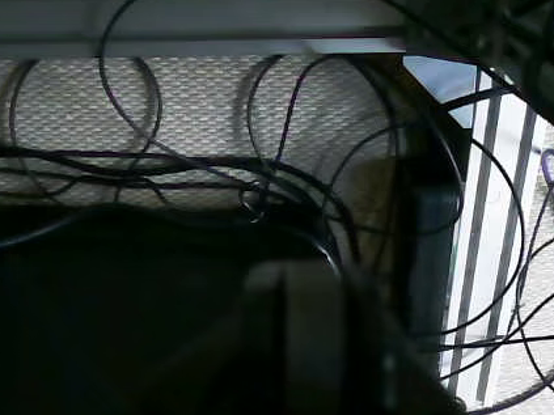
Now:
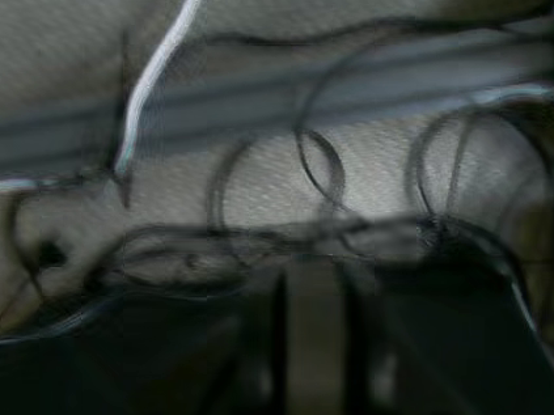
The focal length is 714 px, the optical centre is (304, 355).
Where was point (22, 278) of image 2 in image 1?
out of view
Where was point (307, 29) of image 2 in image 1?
out of view
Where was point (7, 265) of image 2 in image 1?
out of view
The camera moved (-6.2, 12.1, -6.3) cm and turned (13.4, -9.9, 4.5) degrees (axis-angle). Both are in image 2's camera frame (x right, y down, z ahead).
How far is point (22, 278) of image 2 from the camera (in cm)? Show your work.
Match in image 1: out of view, so can't triangulate
Depth by eye ≈ 80.7 cm
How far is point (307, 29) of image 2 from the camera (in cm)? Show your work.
Match in image 1: out of view, so can't triangulate
Depth by eye ≈ 64.7 cm
